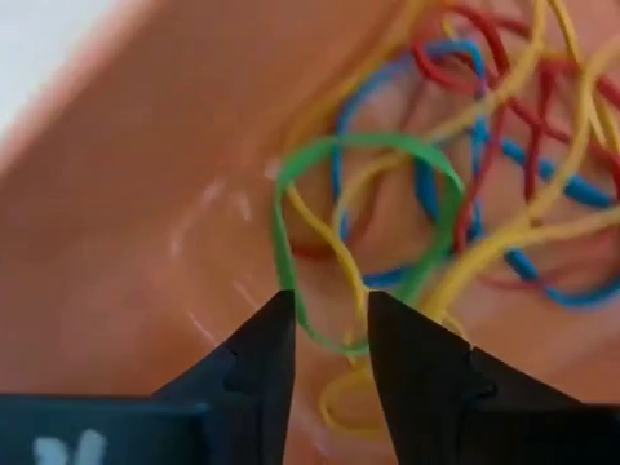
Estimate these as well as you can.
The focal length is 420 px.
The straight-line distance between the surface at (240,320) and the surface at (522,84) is 11.2 centimeters.
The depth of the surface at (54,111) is 12.4 centimeters.
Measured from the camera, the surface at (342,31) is 12.2 centimeters away.
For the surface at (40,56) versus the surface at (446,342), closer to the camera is the surface at (446,342).
